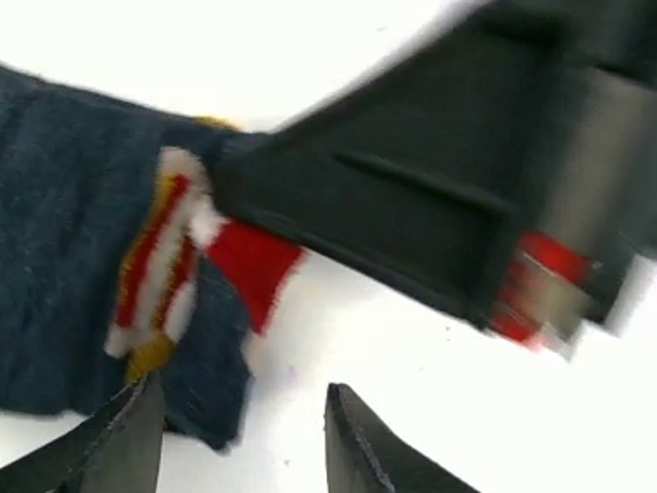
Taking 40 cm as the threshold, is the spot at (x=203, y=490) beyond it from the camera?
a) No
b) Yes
a)
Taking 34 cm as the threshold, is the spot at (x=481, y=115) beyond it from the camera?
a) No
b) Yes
a)
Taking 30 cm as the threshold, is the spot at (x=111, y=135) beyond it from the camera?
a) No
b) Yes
a)
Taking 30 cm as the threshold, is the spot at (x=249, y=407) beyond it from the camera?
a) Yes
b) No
b)
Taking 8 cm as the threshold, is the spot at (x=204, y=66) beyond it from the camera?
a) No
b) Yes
b)
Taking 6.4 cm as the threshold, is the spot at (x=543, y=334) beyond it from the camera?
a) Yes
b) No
a)
